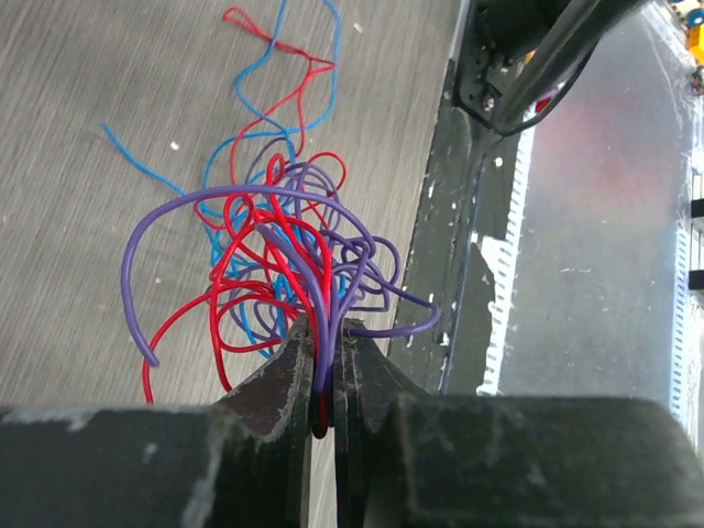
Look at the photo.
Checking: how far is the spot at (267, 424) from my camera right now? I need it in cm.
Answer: From the lens, the spot at (267, 424) is about 6.7 cm away.
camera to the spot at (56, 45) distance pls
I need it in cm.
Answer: Relative to the camera, the spot at (56, 45) sits at a depth of 24.8 cm.
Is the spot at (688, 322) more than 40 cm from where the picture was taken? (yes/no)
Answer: Yes
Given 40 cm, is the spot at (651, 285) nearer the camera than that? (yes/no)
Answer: No
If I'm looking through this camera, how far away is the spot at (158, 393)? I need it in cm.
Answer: Looking through the camera, the spot at (158, 393) is about 26.0 cm away.
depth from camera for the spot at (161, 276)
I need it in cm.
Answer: The estimated depth of the spot at (161, 276) from the camera is 26.7 cm.
